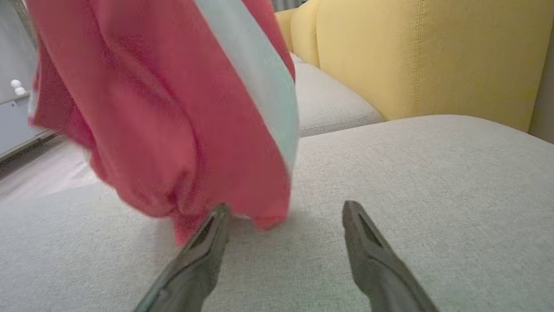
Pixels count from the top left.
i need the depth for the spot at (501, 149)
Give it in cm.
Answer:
Somewhere near 33.7cm.
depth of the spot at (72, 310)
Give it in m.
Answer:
0.219m.
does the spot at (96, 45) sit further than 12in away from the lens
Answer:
No
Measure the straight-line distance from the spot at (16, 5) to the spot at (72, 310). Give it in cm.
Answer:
Around 371.0cm, point to point.
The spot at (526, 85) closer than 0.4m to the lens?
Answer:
No
